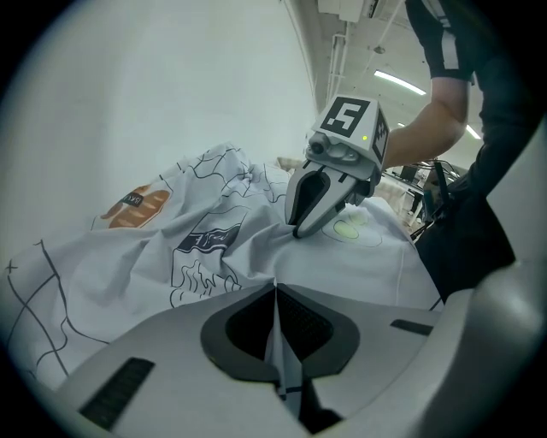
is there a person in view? yes, someone in dark clothes is partly visible on the right.
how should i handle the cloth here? pinch it gently by an edge or a fold and lift slowly so it doesn't snag or bunch up more.
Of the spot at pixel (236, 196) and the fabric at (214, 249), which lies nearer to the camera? the fabric at (214, 249)
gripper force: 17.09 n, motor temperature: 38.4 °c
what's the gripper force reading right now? 17.09 n
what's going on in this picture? a close-up fisheye view shows a gripper at a rumpled white printed cloth, with a second gripper that has a black and white marker on it touching the cloth and a person standing at the right.
